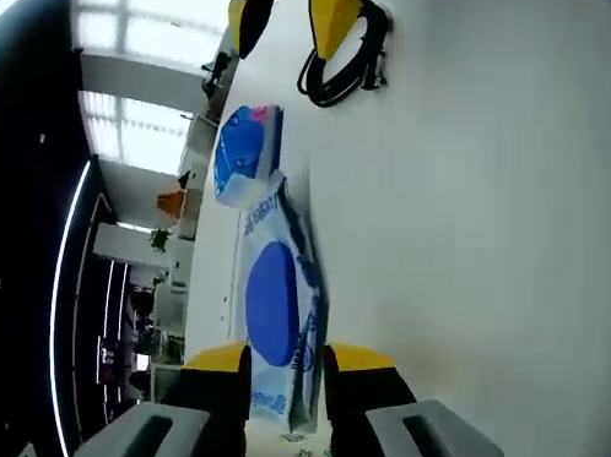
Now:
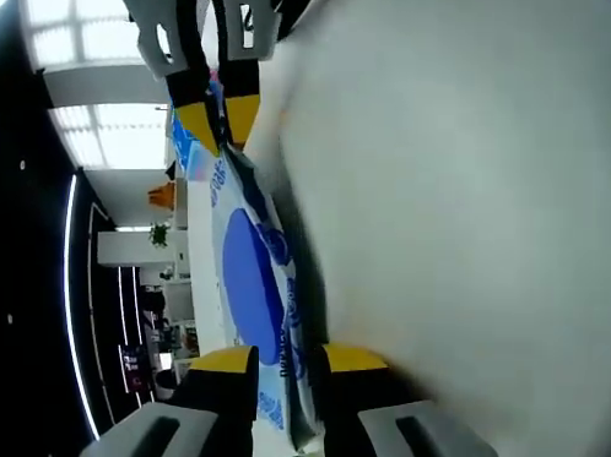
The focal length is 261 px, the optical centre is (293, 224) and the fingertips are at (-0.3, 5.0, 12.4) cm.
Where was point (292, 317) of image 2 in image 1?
[312, 323]
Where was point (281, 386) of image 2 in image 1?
[288, 379]
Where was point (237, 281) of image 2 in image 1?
[260, 298]
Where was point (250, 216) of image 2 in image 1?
[292, 250]
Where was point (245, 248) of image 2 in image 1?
[276, 272]
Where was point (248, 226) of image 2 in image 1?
[282, 257]
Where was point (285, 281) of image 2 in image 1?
[310, 297]
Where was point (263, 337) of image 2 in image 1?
[275, 345]
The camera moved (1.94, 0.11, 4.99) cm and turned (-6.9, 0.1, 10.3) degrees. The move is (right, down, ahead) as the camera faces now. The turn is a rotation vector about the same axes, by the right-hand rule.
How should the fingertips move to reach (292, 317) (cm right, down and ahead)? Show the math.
Same point in image 1: (312, 323)
Lens distortion: too large to triangulate
Depth by eye ~ 13.1 cm
Right of the camera ~ -0.1 cm
Down from the camera ~ 4.9 cm
From the fingertips = (right, down, depth) - fingertips = (-0.1, 4.9, 13.1) - (-0.3, 5.0, 12.4) = (0.2, -0.1, 0.7) cm
Between the fingers? maybe
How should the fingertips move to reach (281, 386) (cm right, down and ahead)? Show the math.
Same point in image 1: (288, 379)
Lens distortion: too large to triangulate
Depth by eye ~ 14.4 cm
Right of the camera ~ -0.8 cm
Down from the camera ~ 10.4 cm
From the fingertips = (right, down, depth) - fingertips = (-0.8, 10.4, 14.4) - (-0.3, 5.0, 12.4) = (-0.5, 5.4, 2.0) cm
Between the fingers? no
